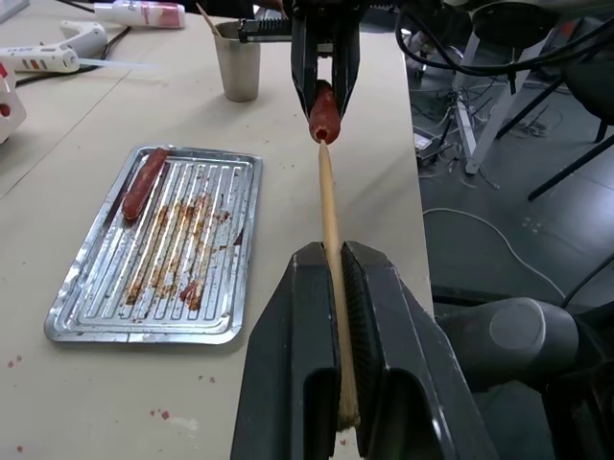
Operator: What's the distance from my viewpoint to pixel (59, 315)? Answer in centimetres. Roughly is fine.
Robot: 27 centimetres
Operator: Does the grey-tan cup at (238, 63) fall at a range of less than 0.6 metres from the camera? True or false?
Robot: true
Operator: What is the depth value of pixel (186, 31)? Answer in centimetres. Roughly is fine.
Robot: 65 centimetres
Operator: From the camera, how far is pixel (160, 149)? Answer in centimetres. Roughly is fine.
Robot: 39 centimetres
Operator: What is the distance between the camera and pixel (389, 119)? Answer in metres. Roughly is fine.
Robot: 0.47 metres
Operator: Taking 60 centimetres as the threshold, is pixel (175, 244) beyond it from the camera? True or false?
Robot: false
